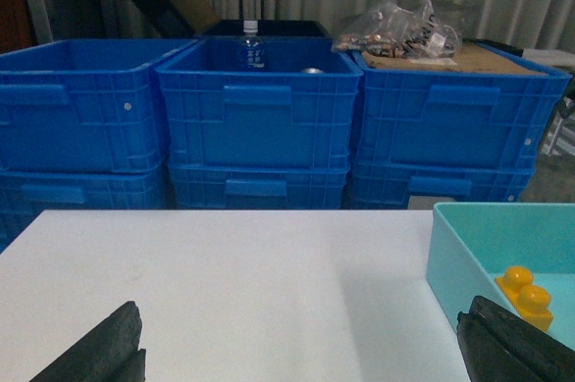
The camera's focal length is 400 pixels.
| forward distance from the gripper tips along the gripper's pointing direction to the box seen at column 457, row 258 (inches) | 9.8 |
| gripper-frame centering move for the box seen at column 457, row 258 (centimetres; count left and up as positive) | (-18.2, -16.9) |
